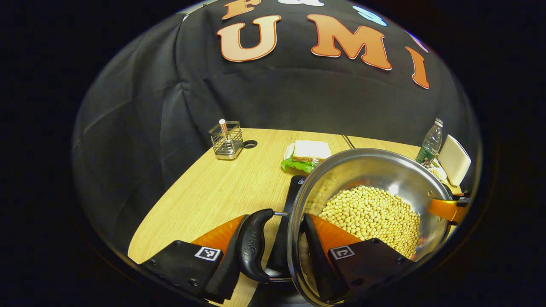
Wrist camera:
I need to know if point x=187, y=68 is closer than 8.3 inches to the camera. Return a boolean.
false
I need to know which is nearer the camera, point x=182, y=109 or point x=246, y=158. Answer in a sentence.
In this photo, of point x=182, y=109 and point x=246, y=158, the one closer to the camera is point x=246, y=158.
Please give distance of point x=294, y=189 from point x=334, y=111. (in inches) Answer in a sentence.
A string stretched from point x=294, y=189 to point x=334, y=111 would measure 16.3 inches.
